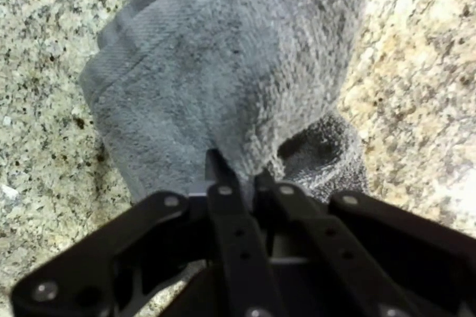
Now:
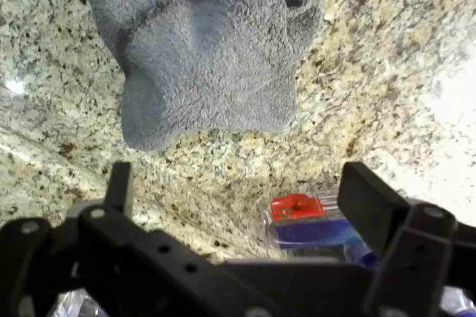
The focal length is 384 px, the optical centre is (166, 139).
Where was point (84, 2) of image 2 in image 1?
[81, 126]
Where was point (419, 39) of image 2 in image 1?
[471, 156]
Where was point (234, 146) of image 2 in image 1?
hidden
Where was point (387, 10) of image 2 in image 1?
[429, 125]
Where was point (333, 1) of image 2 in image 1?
[365, 118]
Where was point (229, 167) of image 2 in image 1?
hidden
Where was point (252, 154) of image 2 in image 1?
hidden
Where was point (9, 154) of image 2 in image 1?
out of view
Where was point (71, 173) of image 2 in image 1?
out of view
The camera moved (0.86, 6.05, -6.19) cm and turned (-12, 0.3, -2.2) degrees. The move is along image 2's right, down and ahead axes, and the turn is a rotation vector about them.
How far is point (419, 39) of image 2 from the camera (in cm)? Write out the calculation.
Match in image 1: (471, 156)
Lens distortion: small
Without the rotation = (471, 156) rotated by (12, -0.3, 2.2) degrees = (471, 87)
Shift in x = 471 − 419 = 52 px
Pixels from centre = 471 − 166 = 305 px
Depth = (focal length × move right − pixels from centre × move ahead) ÷ shift = (384 × 0.86 − 305 × (-6.19)) ÷ 52 = (330.24 − (-1887.95)) ÷ 52 = 2218.19 ÷ 52 = 42.7 cm
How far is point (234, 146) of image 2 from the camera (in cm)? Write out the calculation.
Match in image 1: hidden, so can't triangulate
Estimated depth ≈ 50.9 cm
